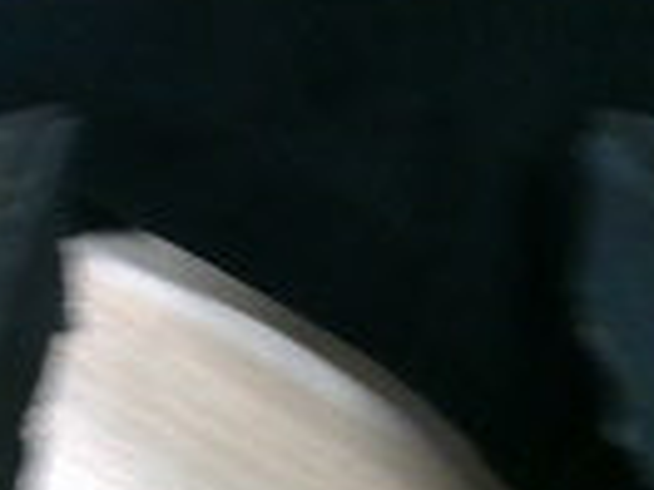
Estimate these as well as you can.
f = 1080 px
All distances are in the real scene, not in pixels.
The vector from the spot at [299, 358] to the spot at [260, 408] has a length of 0.3 in.
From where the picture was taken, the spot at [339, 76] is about 4.4 in away.
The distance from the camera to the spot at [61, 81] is 4.5 in.
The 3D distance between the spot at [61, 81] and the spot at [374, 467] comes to 2.2 in.
